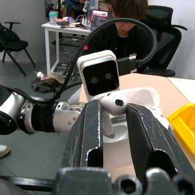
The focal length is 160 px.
1. If I'm looking through this camera, how far away is the earbud at <112, 106>?
about 0.097 m
2. Determine whether the point at <131, 126> is located at a distance greater than 0.04 m from the camera. Answer yes or no.
yes
3. How much greater is the camera distance to the point at <142, 97> than to the point at <134, 110>?
about 0.044 m
4. Depth reading at the point at <110, 109>?
about 0.098 m
5. Straight-line distance, the point at <127, 40> to the earbud at <112, 106>?
about 1.032 m
6. please estimate depth for the point at <43, 130>
about 0.297 m
